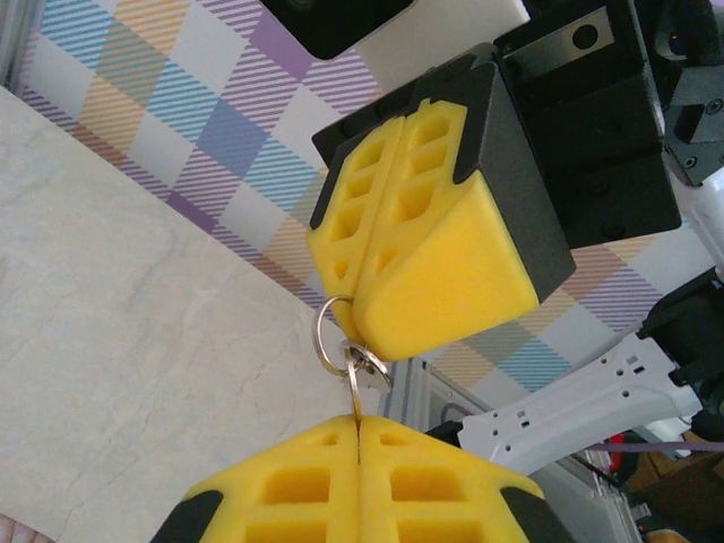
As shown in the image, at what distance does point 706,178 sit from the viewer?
201 mm

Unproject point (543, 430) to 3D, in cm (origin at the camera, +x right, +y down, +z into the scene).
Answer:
(16.7, 14.0, 39.2)

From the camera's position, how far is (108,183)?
0.616 metres

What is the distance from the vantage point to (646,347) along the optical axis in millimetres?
370

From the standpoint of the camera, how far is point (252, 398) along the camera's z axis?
1.686ft

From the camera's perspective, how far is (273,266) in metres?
0.759

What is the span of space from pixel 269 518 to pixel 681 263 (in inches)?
29.99

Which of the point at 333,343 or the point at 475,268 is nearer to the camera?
the point at 475,268

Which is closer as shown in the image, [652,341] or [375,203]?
[375,203]

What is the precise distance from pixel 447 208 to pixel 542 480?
31.97 inches

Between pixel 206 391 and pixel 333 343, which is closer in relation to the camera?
pixel 206 391

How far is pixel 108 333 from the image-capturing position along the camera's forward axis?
1.510 feet

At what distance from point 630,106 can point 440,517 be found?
11.3 cm

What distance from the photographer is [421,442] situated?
0.252ft

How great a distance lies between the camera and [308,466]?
7.0 cm

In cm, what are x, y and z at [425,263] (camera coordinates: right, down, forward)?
(1.4, -0.2, 8.7)

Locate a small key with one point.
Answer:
[356,398]

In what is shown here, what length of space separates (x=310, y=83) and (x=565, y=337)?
55.9 centimetres
